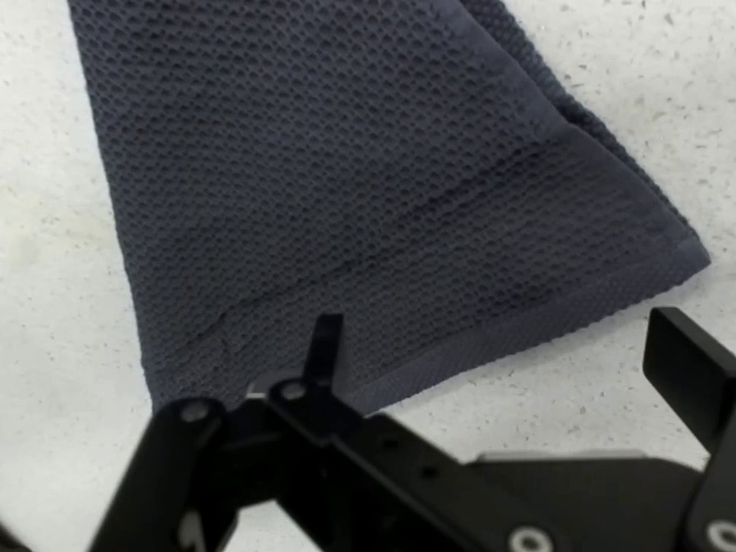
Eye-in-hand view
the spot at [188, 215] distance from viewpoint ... 25.4 cm
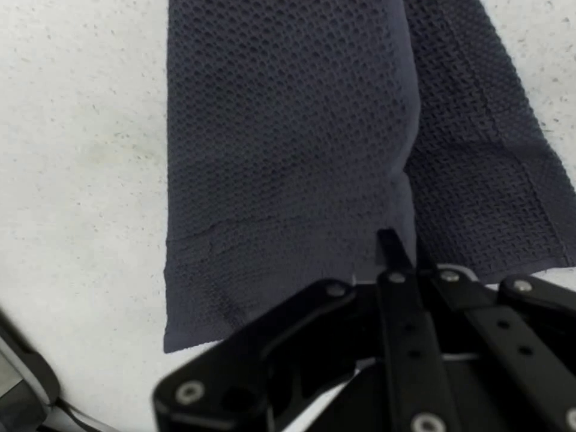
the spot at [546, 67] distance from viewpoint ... 19.6 cm
